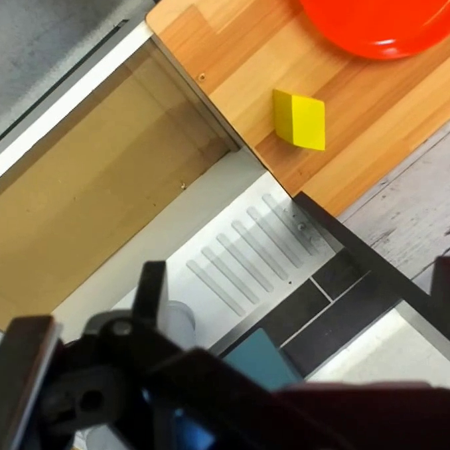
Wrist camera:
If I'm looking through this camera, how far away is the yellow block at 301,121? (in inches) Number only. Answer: 15.4
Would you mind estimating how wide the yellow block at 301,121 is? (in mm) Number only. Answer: 45
